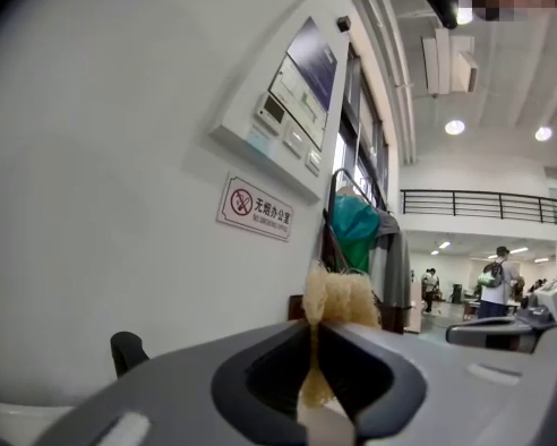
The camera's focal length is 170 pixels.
- Given 0.058 meters, is the sponge nearer the camera than that? Return a boolean.
= false
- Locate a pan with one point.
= not in frame
